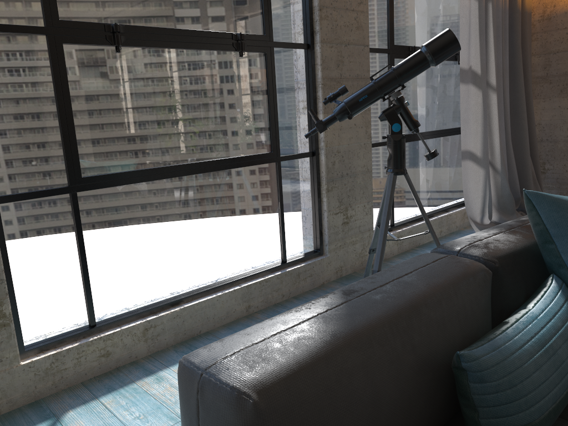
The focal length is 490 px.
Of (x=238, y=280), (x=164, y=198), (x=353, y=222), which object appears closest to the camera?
(x=164, y=198)

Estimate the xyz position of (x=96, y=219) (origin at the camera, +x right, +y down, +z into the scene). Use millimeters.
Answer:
(-813, 30, 2129)

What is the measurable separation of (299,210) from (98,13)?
1507 millimetres

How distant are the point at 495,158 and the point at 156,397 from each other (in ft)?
10.5

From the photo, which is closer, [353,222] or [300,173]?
[300,173]

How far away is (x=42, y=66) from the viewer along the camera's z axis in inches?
75.5

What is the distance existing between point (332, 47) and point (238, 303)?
1.58 metres

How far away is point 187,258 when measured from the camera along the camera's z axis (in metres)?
2.46

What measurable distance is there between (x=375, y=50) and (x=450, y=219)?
1.58m

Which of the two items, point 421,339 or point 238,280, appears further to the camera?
point 238,280

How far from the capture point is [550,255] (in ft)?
4.24

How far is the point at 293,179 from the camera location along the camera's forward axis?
2901 millimetres

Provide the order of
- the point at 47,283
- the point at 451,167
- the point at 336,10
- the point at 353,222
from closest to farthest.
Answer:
the point at 47,283
the point at 336,10
the point at 353,222
the point at 451,167

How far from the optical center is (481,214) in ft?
13.3

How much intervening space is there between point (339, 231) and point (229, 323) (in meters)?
0.95

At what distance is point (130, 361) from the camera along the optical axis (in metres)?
2.24

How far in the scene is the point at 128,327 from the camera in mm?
2211

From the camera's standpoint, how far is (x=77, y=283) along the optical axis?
2105 mm

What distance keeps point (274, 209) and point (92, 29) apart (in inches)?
51.6

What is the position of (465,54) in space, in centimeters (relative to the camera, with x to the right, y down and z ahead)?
(136, -119, 369)

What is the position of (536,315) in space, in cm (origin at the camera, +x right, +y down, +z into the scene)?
(58, 23, 112)

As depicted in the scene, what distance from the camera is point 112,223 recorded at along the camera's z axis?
2180 millimetres

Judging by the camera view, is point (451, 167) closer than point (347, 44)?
No
